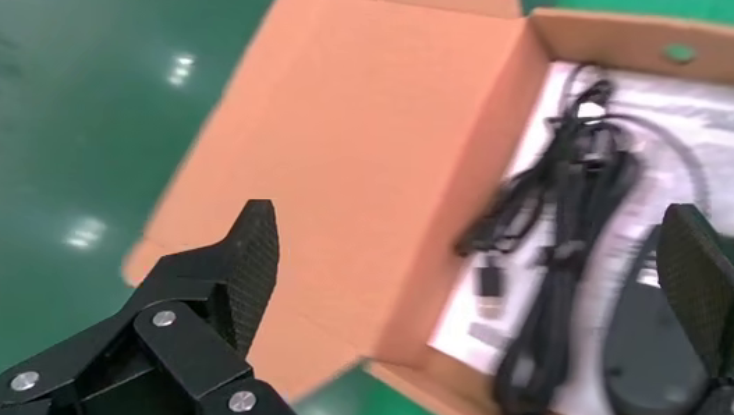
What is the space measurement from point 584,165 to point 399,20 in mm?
181

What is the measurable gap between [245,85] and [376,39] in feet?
0.41

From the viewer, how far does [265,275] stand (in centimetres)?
15.2

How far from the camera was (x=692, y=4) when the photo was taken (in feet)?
1.11

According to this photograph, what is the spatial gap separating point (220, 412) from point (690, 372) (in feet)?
0.76

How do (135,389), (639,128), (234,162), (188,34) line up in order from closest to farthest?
(135,389) < (639,128) < (234,162) < (188,34)

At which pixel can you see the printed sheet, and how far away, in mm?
(720, 135), 305 mm

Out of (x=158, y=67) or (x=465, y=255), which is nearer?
(x=465, y=255)

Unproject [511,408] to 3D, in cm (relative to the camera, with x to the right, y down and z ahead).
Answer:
(7.6, 10.4, 31.1)

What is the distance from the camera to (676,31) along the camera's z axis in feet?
0.97

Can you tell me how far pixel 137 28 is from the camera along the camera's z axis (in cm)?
72.2

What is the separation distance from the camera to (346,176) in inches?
15.78

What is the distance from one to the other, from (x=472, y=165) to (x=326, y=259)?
0.356 feet

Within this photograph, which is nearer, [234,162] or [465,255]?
[465,255]

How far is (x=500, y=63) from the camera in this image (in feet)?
1.18

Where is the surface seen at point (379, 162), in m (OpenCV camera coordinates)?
(0.009, -0.029, 0.389)

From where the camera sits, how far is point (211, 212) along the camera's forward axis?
46.3cm

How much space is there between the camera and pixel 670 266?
5.66 inches
